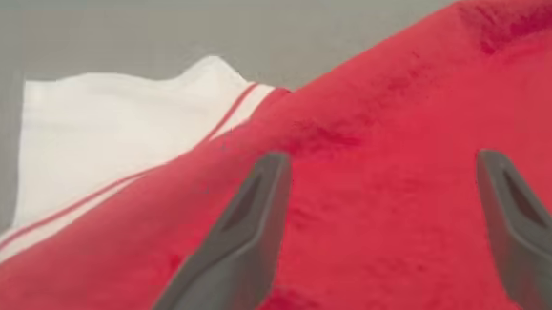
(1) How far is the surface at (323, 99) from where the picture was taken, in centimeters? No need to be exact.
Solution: ~24 centimeters
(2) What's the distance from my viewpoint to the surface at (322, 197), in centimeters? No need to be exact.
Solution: ~23 centimeters
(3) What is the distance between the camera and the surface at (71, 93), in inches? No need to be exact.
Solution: ~13 inches
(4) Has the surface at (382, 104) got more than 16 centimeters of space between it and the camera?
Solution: Yes
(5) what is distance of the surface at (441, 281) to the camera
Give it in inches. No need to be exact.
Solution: ~8 inches
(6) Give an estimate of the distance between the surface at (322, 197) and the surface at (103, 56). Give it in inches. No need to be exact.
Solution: ~9 inches
